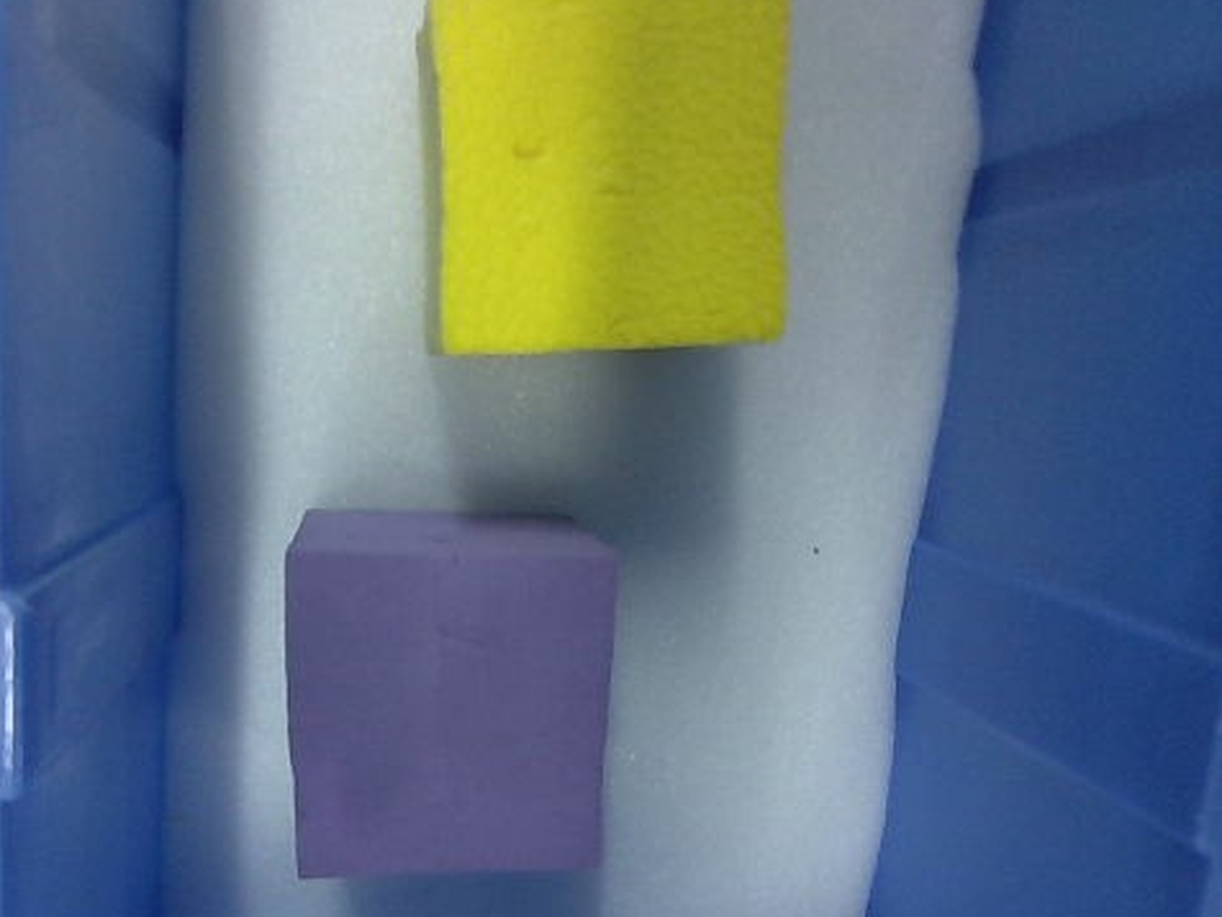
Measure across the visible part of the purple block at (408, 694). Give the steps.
True size: about 5.7 cm
Opposite edges: (288, 694), (609, 694)
Apparent size = 609 - 288 = 321 px
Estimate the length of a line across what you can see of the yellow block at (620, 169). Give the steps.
True size: about 5.7 cm
Opposite edges: (440, 169), (784, 169)
Apparent size = 784 - 440 = 344 px
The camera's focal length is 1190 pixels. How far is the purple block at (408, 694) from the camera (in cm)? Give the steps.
Distance = focal length * true size / apparent size = 1190 * 5.7 / 321 = 21.1 cm
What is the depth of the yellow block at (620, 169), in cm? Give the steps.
Distance = focal length * true size / apparent size = 1190 * 5.7 / 344 = 19.7 cm
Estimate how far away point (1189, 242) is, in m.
0.192
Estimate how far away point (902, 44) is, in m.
0.255
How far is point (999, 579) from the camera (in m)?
0.240
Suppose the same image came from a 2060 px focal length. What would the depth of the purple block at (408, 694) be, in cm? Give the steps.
Distance = focal length * true size / apparent size = 2060 * 5.7 / 321 = 36.6 cm
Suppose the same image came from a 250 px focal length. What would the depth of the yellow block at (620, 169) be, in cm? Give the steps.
Distance = focal length * true size / apparent size = 250 * 5.7 / 344 = 4.1 cm
